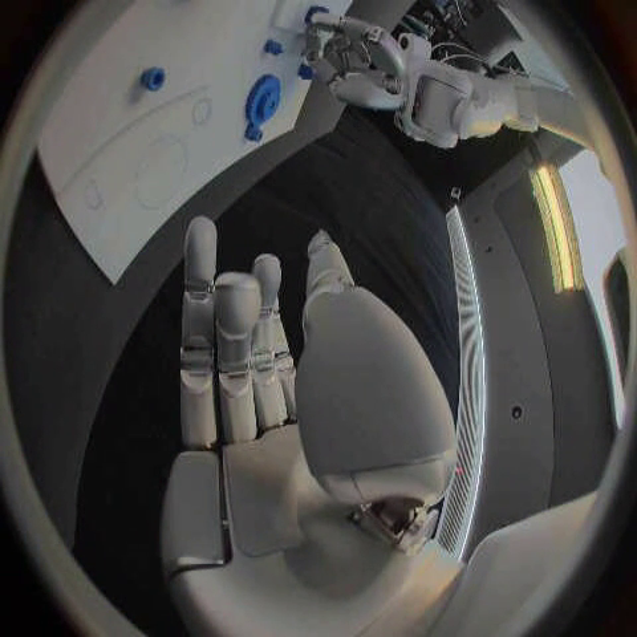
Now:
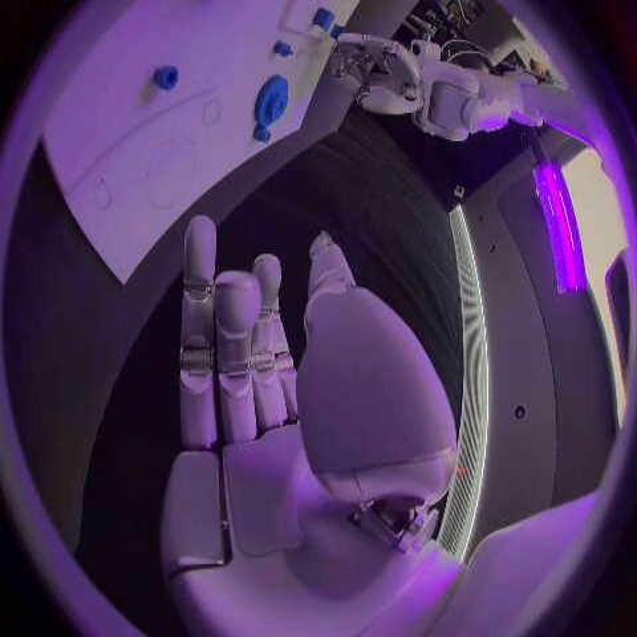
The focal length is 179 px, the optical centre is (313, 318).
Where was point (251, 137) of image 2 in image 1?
[243, 136]
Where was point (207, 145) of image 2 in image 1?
[197, 144]
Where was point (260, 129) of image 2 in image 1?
[252, 128]
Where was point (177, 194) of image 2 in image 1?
[167, 194]
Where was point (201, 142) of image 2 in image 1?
[190, 142]
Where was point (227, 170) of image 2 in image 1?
[218, 170]
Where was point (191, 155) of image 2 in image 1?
[181, 155]
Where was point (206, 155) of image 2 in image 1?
[196, 155]
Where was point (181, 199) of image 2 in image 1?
[171, 199]
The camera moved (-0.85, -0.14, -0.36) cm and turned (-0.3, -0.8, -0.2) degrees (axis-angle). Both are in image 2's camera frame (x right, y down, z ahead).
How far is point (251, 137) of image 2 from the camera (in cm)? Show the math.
Same point in image 1: (243, 136)
Lens distortion: too large to triangulate
Depth ≈ 19.5 cm
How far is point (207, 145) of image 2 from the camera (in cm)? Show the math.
Same point in image 1: (197, 144)
Lens distortion: too large to triangulate
Depth ≈ 13.8 cm
